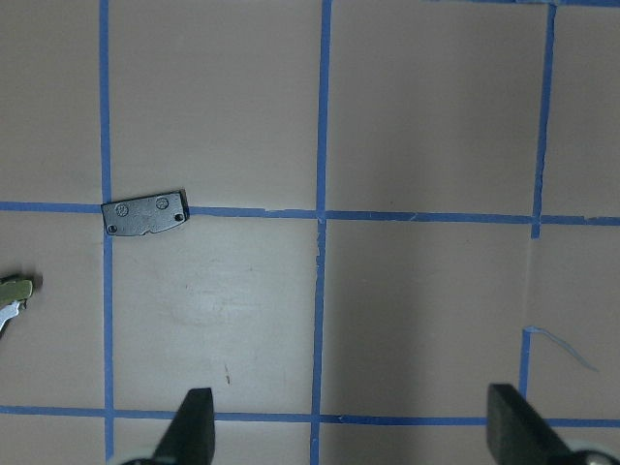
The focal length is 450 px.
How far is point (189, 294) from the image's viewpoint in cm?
51.3

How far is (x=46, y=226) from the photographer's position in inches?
19.85

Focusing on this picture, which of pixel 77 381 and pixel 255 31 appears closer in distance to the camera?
pixel 255 31

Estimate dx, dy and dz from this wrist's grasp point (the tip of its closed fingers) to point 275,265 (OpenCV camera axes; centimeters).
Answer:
(-5.4, -2.2, 35.0)

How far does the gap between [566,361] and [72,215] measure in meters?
0.59

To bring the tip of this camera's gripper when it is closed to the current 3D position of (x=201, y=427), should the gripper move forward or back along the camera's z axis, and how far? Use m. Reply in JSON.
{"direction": "back", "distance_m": 0.028}

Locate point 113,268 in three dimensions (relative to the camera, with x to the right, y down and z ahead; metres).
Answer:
(-0.225, 0.039, 0.509)

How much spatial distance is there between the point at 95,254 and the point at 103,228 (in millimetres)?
31

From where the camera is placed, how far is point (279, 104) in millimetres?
493

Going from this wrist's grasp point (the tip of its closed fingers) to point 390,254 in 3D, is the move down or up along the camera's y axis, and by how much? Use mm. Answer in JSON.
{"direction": "up", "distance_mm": 35}

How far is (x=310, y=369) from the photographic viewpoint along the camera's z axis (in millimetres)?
522

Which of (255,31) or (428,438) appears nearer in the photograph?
(255,31)

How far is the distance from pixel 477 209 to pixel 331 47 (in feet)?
0.79

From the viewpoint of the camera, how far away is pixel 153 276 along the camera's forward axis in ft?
1.68

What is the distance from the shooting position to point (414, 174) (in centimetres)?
50.2

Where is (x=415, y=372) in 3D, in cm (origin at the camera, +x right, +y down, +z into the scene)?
(11.9, 16.1, 52.3)

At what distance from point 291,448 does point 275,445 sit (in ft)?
0.06

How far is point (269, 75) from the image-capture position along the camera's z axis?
19.29 inches

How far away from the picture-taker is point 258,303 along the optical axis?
514mm

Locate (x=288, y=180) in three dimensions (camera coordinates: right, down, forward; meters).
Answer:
(-0.027, -0.060, 0.501)

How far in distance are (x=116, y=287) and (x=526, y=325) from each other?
1.549 feet

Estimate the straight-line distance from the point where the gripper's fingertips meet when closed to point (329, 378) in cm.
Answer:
37.9

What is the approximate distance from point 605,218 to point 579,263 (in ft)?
0.19

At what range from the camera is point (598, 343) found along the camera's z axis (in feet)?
1.71

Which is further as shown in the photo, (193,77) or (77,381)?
(77,381)
